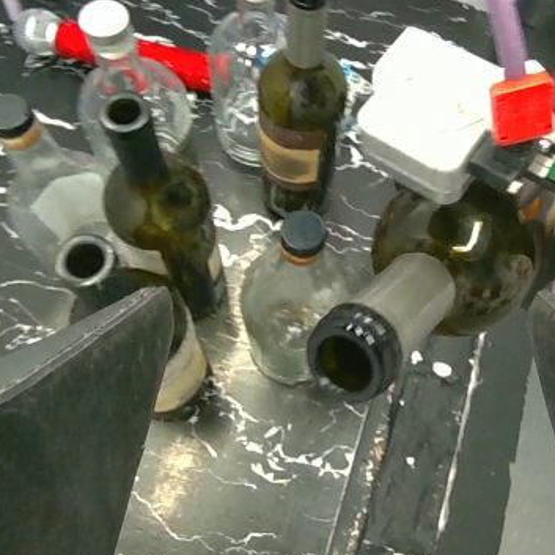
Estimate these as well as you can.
Q1. Which way should the wine bottle located at (88, 268) be pushed to move it toward the nearest side edge of the photo, left or right?
A1. left

Q2. To keep the wine bottle located at (88, 268) in view, which half of the photo should you cover, the left or right?
A2. right

Q3. Does nudging the dark bottle located at (158, 205) toward the left edge of the picture mean closing in on the black cap located at (8, 113) sideways?
A3. yes

Q4. In standard image pixel coordinates, would the check x(the black cap located at (8, 113)) < x(the dark bottle located at (158, 205)) pass?
A4. yes

